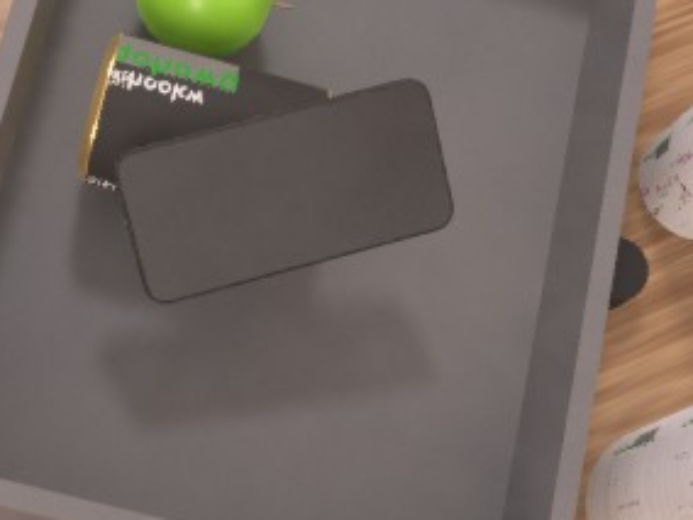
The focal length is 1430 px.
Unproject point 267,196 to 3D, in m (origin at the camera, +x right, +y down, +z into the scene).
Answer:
(-0.036, -0.029, 0.645)

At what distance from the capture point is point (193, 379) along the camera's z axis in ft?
2.256

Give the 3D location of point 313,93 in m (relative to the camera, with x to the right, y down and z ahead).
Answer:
(-0.016, -0.078, 0.673)

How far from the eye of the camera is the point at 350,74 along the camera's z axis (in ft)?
2.473

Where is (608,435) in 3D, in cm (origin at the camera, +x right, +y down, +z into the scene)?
(13.3, 8.9, 72.8)

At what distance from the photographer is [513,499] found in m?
0.691

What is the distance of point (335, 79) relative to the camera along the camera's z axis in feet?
2.464

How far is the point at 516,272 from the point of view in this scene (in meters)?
0.741

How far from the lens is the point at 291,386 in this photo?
2.287 feet

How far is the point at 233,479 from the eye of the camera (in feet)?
2.223

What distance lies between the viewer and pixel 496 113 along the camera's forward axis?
76.5 centimetres

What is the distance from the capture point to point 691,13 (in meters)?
0.813
